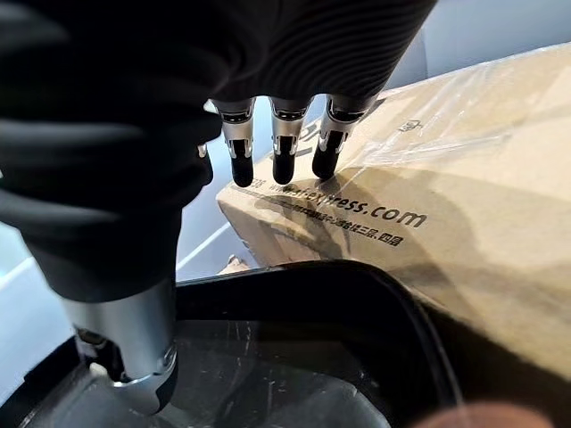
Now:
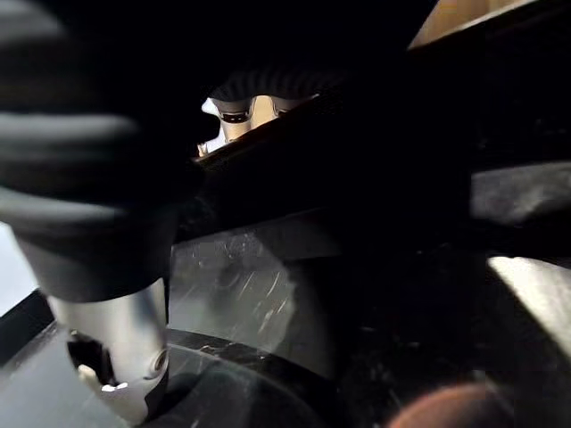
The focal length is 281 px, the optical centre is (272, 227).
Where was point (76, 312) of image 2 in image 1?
on the gripper
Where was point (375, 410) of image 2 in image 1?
out of view
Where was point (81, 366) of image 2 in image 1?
on the gripper
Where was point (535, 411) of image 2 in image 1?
out of view
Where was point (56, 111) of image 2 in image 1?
on the gripper
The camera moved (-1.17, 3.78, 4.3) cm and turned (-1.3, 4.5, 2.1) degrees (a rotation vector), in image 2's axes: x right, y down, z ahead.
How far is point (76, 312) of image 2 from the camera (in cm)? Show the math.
Match in image 1: it moves with the camera, so can't triangulate
Estimated depth ≈ 6.7 cm
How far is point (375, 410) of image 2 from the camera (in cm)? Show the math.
Match in image 1: out of view, so can't triangulate
Estimated depth ≈ 8.5 cm
